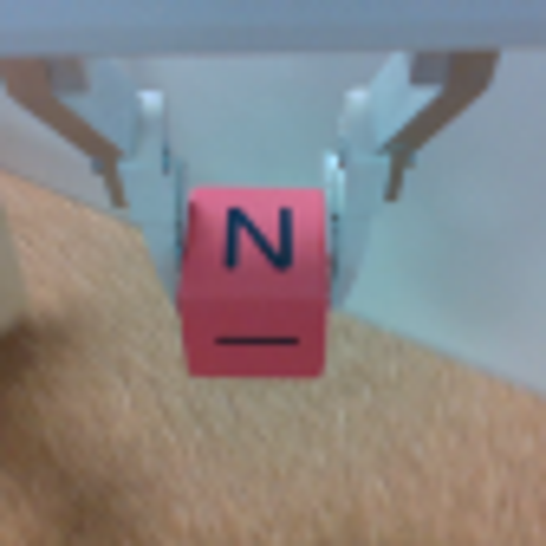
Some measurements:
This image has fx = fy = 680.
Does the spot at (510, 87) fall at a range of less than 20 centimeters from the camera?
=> Nope.
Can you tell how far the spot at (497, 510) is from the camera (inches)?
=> Maybe 11.8 inches.
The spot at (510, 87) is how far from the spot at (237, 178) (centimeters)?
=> About 16.4 centimeters, straight-line.
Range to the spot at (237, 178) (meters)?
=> The depth is 0.404 meters.
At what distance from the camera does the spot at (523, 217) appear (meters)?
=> Around 0.323 meters.
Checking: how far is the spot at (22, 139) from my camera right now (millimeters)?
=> Roughly 443 millimeters.
